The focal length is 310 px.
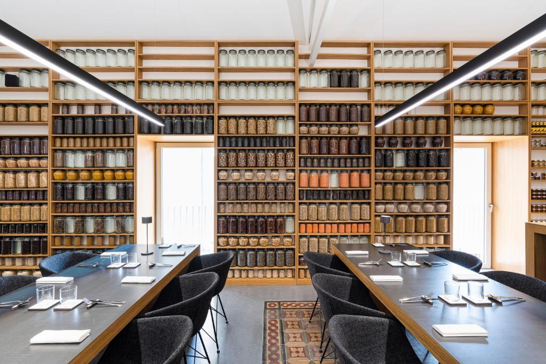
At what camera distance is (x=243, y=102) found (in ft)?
14.7

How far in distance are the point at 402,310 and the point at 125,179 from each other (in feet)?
13.2

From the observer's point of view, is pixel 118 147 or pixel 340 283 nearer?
pixel 340 283

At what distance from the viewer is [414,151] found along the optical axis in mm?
4555

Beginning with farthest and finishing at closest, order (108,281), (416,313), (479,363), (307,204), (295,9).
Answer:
(307,204)
(295,9)
(108,281)
(416,313)
(479,363)

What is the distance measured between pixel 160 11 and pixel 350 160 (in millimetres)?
3190

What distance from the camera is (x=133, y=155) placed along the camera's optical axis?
4.45m

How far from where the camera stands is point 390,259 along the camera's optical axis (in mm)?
2928

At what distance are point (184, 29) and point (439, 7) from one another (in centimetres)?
333

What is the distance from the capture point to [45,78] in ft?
14.7

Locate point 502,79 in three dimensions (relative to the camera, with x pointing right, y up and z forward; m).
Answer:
(3.39, 1.51, 4.56)

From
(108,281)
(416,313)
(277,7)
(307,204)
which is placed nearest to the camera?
(416,313)

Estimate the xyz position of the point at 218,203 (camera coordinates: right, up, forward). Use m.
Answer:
(-0.80, -0.32, 4.52)

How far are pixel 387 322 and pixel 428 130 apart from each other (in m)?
3.54

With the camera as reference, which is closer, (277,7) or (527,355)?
(527,355)

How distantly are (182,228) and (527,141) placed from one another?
17.8 ft

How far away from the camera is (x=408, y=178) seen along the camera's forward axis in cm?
448

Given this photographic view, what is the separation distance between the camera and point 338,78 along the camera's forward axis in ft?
14.9

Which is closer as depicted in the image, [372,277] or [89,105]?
[372,277]

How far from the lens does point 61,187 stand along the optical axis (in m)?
4.43

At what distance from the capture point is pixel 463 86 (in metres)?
4.58

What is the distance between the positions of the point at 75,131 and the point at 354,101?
403 centimetres

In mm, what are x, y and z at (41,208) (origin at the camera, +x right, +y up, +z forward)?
(-3317, -382, 4426)
